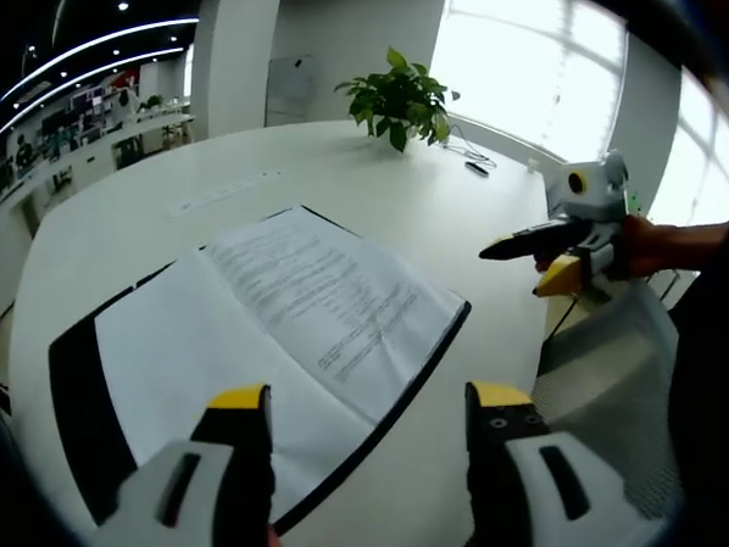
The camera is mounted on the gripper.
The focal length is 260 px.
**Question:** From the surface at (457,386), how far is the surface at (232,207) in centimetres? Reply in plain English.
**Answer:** The distance from the surface at (457,386) to the surface at (232,207) is 43.0 centimeters.

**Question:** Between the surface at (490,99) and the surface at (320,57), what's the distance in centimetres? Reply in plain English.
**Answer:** The distance of the surface at (490,99) from the surface at (320,57) is about 198.5 centimeters.

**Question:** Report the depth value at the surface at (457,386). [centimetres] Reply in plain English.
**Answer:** In this image, the depth of the surface at (457,386) is roughly 21.6 centimeters.

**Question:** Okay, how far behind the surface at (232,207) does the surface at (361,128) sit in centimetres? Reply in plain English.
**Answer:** From the viewpoint, the surface at (361,128) is farther than the surface at (232,207) by approximately 77.0 centimeters.

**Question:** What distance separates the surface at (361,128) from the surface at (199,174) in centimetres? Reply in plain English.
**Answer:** Measured in 3D, the distance from the surface at (361,128) to the surface at (199,174) is 91.9 centimeters.

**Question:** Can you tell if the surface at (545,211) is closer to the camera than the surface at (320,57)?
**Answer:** Yes

